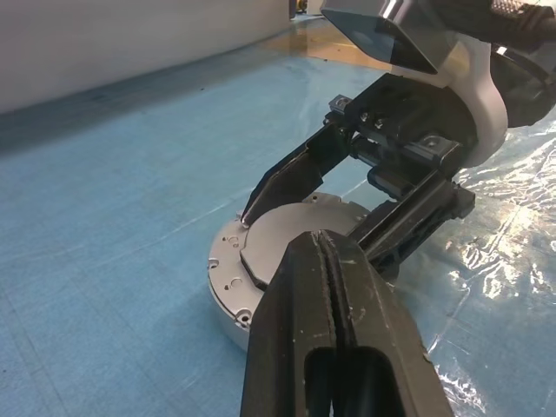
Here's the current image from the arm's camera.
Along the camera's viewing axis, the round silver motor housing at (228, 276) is 0.16 m out.
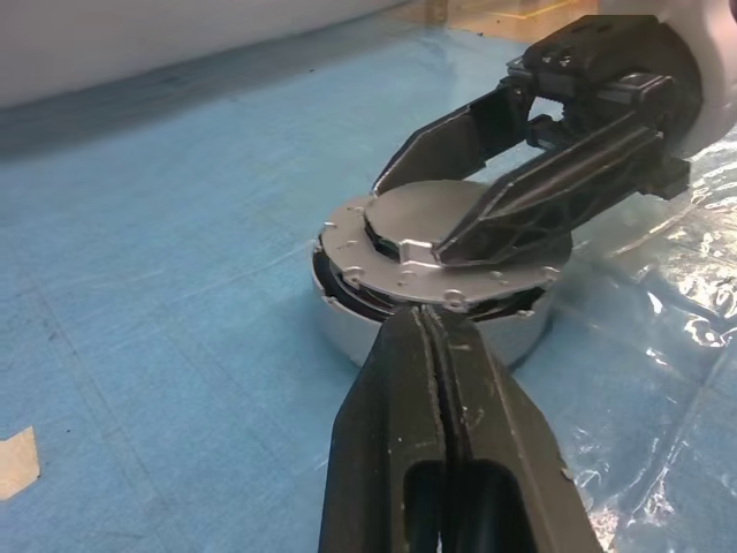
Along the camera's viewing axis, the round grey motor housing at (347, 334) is 0.16 m out.
